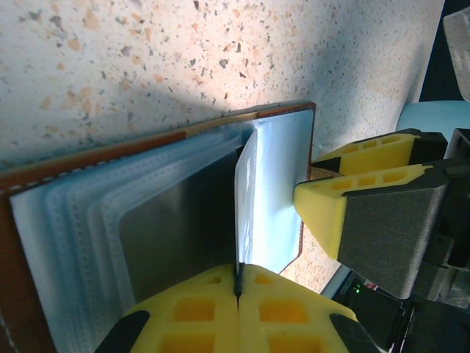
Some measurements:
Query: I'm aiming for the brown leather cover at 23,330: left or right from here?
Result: left
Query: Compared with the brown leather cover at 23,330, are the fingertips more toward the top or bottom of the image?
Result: top
